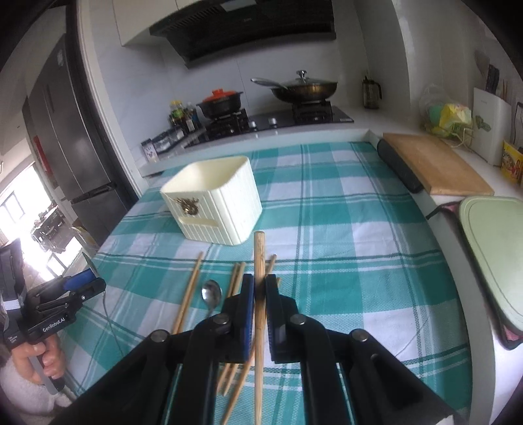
The holder — how wide is it in reality?
a) 4.5 inches
b) 7.0 inches
Answer: b
Is the small spoon or is the wooden chopstick the farther one from the camera?
a) the wooden chopstick
b) the small spoon
Answer: b
